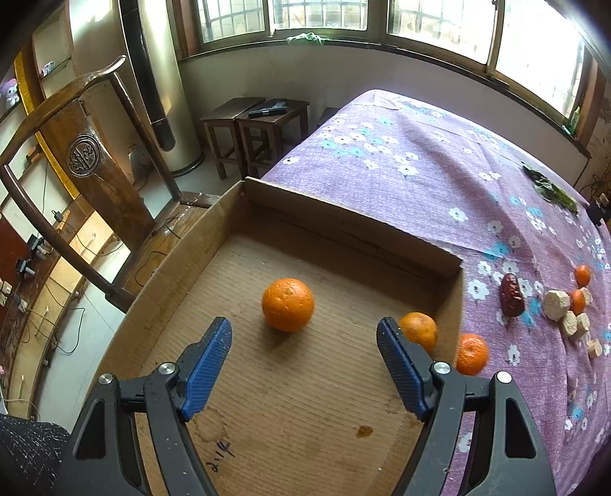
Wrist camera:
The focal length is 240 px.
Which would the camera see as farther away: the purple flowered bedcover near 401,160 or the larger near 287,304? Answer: the purple flowered bedcover
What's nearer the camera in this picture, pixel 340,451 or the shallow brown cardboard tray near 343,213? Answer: pixel 340,451
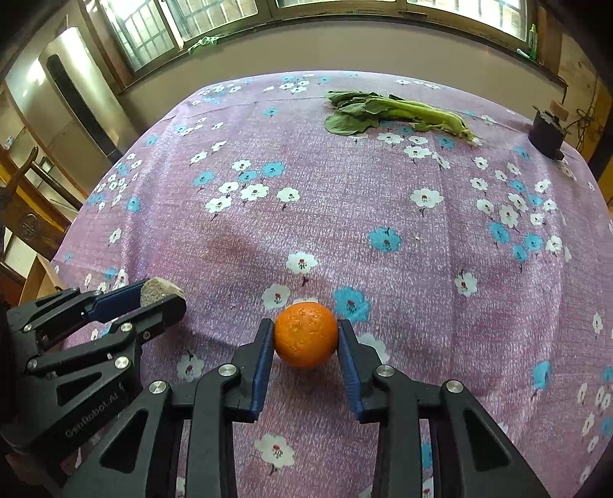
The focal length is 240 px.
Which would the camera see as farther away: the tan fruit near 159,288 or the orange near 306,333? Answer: the tan fruit
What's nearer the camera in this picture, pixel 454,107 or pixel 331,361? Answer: pixel 331,361
